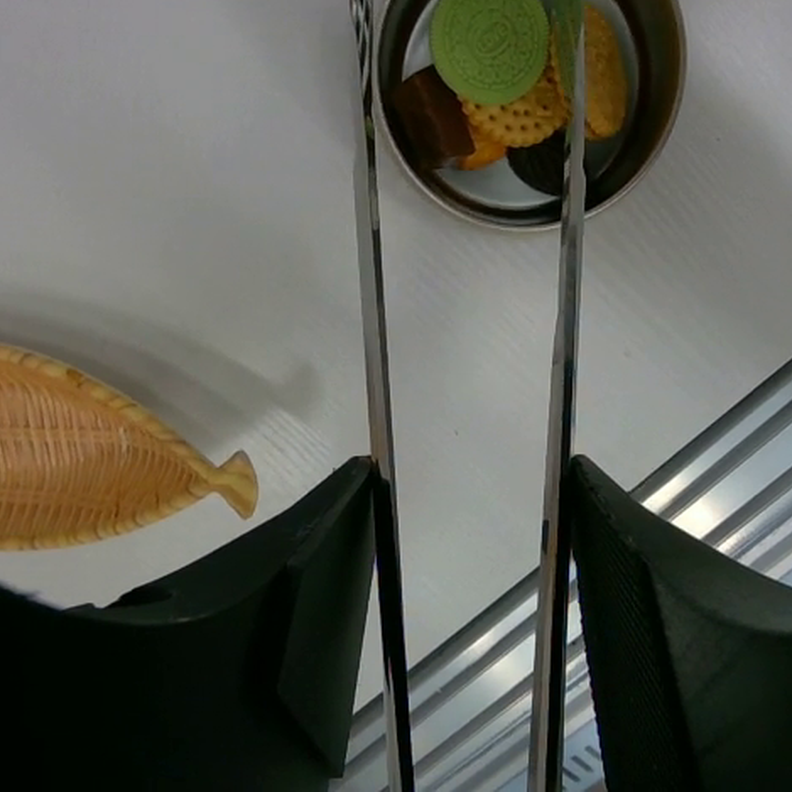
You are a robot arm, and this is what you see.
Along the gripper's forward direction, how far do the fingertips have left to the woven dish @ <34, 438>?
10.7 cm.
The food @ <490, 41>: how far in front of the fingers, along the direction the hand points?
16.1 cm.
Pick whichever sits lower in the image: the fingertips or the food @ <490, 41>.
The fingertips.
